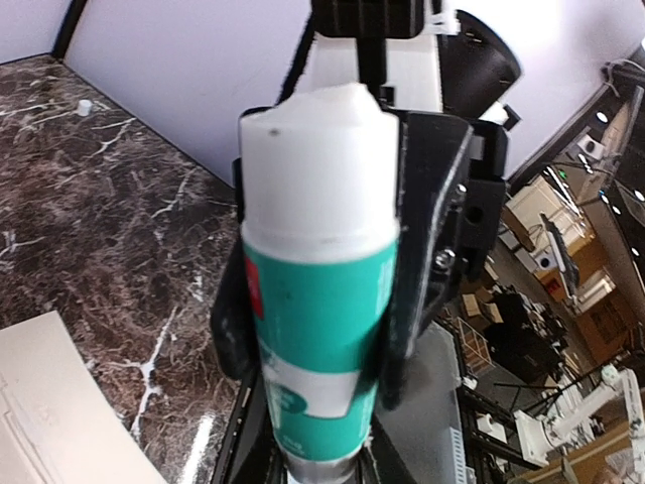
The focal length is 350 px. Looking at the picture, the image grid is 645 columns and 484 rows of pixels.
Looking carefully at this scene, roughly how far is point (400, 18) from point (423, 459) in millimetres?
628

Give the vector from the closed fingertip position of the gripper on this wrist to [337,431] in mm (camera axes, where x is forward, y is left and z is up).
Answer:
(-28, -2, 16)

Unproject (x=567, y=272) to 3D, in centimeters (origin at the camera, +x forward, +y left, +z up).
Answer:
(51.3, -46.4, -5.4)

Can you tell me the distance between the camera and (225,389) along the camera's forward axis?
1.259ft

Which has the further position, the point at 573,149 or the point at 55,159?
the point at 573,149

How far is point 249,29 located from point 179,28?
5.92 inches

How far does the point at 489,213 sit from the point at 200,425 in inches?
14.03

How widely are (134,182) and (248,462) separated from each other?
0.538 meters

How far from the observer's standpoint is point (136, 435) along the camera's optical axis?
0.914ft

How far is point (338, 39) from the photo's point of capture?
109 mm

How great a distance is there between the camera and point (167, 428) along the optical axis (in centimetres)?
30.6

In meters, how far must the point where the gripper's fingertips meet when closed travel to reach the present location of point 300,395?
0.041

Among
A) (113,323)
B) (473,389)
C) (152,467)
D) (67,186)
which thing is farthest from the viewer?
(473,389)

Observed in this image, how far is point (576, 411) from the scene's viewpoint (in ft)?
2.084

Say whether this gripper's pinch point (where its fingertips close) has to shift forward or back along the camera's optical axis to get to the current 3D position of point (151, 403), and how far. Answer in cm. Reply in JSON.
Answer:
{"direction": "forward", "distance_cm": 22.0}

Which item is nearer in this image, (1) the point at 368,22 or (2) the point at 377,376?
(2) the point at 377,376

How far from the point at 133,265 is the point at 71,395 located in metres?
0.195

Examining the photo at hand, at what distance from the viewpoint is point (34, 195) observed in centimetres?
35.5

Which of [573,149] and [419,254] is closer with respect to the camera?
[419,254]

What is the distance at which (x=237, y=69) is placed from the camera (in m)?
0.607

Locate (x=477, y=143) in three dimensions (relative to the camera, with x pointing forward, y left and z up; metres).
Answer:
(0.110, -0.058, 0.035)

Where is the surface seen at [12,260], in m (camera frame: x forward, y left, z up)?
(0.289, 0.343, -0.020)

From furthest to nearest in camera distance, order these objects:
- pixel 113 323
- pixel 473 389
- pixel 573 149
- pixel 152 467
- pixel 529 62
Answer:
1. pixel 473 389
2. pixel 573 149
3. pixel 529 62
4. pixel 113 323
5. pixel 152 467

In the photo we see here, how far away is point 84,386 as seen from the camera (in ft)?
0.888

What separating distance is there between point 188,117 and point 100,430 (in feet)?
2.006

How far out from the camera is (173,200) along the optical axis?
1.773ft

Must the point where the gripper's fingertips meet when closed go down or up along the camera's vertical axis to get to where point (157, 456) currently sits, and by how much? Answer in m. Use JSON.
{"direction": "down", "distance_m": 0.159}
